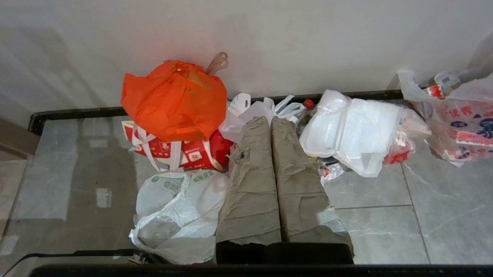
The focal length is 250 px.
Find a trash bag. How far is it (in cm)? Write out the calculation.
Pixel: (173, 209)
Edge pixels: (168, 259), (185, 172)
Size in pixels = sqrt((185 - 168)**2 + (259 - 172)**2) = 89 px
True size ~ 18.4 cm
Distance = focal length * true size / size in pixels = 250 * 18.4 / 89 = 51.7 cm
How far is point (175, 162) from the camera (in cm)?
63.4
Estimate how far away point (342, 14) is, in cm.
54.1
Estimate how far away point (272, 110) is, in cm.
76.8
